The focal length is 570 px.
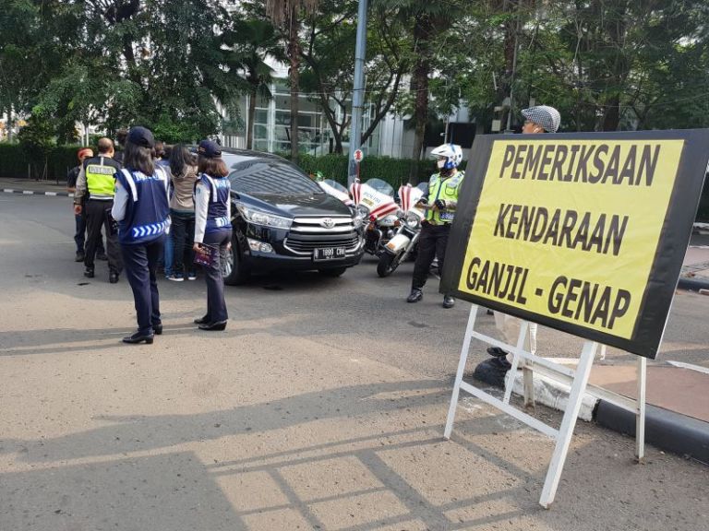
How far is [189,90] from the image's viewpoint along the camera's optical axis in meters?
20.9

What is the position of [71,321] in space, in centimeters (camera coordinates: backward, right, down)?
(-571, -283, 56)

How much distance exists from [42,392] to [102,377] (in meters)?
0.42

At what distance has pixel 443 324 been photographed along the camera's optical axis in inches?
245

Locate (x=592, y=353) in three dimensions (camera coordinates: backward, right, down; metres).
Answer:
(-2.83, 1.18, 0.44)

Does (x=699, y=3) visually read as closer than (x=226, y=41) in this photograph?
Yes

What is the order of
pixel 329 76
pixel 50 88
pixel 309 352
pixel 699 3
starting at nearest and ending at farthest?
pixel 309 352, pixel 699 3, pixel 50 88, pixel 329 76

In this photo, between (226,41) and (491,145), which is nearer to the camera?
(491,145)

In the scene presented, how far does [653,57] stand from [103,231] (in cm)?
1376

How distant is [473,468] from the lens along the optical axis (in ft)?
10.7

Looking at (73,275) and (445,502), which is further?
(73,275)

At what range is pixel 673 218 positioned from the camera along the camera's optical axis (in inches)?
103

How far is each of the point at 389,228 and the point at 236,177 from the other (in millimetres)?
2780

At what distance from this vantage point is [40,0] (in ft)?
64.6

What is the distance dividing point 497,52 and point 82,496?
15.7 metres

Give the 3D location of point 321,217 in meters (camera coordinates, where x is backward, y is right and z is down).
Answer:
(-7.28, -0.42, -0.62)

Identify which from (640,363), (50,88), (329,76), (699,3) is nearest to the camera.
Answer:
(640,363)

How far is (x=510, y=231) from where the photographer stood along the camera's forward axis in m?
3.26

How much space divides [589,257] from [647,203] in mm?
369

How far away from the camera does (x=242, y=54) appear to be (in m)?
21.8

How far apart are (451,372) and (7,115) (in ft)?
81.2

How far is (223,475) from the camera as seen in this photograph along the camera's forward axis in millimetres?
3098

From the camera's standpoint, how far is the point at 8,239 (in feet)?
34.4
